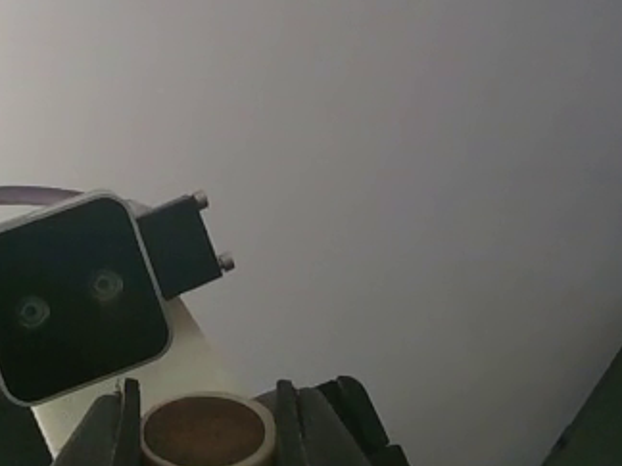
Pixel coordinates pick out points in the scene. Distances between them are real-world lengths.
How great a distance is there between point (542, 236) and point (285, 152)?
234mm

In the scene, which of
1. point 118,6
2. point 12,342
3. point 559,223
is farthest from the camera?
point 559,223

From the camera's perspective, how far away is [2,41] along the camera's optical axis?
1.943 feet

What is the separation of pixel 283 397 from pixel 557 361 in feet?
2.202

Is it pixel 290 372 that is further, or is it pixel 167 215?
pixel 290 372

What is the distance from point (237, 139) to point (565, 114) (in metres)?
0.276

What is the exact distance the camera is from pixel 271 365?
2.261ft

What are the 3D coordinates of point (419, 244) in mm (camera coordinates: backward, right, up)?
(-678, 91, -9)

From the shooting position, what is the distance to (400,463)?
191 millimetres

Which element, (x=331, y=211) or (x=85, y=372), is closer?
(x=85, y=372)

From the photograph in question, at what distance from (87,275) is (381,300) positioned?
527mm

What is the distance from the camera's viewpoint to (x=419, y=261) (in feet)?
2.237

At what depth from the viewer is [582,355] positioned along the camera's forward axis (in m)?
0.717

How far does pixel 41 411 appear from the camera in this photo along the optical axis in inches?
7.06

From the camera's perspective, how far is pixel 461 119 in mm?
657

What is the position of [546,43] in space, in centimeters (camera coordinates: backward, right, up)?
(-65.1, 19.3, 15.9)

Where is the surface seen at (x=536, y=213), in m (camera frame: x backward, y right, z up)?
(-0.684, 0.190, 0.018)

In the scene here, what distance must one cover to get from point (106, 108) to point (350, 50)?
0.211 metres

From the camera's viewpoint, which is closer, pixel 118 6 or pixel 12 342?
pixel 12 342

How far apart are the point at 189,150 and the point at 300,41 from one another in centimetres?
13.1

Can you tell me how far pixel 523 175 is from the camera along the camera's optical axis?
0.675 m

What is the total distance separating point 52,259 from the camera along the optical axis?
17.1 centimetres

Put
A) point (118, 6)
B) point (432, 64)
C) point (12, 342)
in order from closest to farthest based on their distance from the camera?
point (12, 342) < point (118, 6) < point (432, 64)
